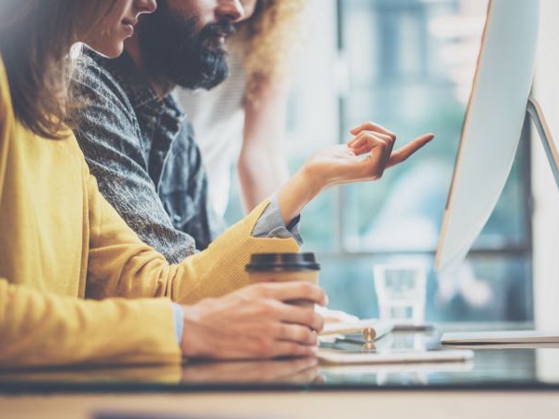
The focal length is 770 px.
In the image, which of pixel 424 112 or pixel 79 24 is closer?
pixel 79 24

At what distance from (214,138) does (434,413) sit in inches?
79.9

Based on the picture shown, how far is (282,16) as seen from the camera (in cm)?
270

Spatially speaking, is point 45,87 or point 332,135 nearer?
point 45,87

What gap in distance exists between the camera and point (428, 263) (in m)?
3.68

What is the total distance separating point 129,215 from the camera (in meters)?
1.29

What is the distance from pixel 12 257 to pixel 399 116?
3.48m

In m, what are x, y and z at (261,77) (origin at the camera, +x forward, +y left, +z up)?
(2.81, 0.07, 0.48)

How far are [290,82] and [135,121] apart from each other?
83.8 inches

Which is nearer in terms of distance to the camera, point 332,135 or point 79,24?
point 79,24

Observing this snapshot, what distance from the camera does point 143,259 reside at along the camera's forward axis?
1.13 metres

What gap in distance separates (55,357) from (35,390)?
0.34 ft

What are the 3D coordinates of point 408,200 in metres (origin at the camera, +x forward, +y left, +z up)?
(4.12, -0.69, 0.05)

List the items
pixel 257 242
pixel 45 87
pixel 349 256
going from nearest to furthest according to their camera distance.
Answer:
pixel 45 87 → pixel 257 242 → pixel 349 256

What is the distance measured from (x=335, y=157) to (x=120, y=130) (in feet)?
1.39

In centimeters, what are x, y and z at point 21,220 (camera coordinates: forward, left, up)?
(87, 29, -1)

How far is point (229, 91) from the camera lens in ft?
8.75

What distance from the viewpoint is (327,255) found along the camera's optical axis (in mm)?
3757

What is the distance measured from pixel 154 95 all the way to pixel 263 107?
1179mm

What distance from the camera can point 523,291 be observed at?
3.68m

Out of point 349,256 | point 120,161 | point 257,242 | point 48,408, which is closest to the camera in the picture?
point 48,408

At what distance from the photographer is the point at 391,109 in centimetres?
415

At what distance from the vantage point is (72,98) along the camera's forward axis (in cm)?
120
